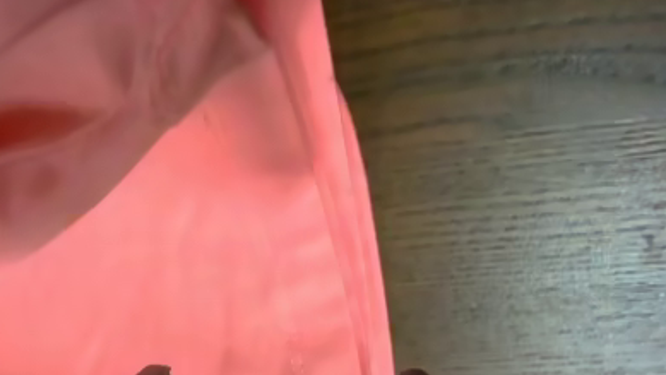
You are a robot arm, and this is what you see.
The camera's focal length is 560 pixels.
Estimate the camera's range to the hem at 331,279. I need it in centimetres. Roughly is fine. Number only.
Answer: 14
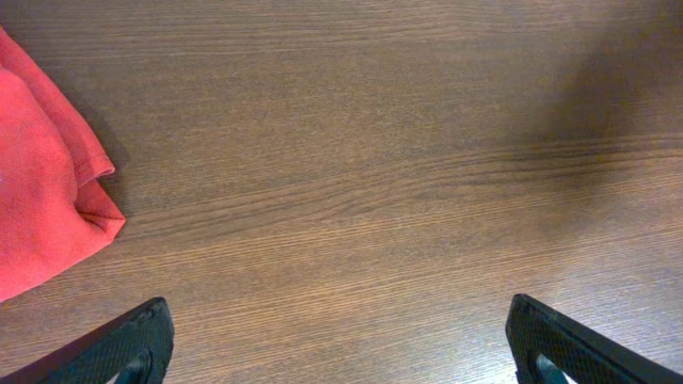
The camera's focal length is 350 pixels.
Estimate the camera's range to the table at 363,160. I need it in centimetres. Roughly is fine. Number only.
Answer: 32
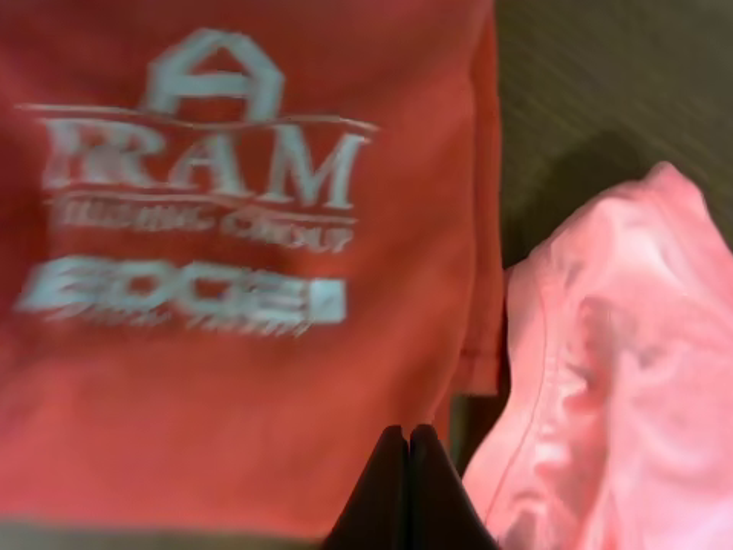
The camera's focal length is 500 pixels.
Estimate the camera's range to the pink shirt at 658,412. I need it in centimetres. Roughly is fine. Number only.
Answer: 19
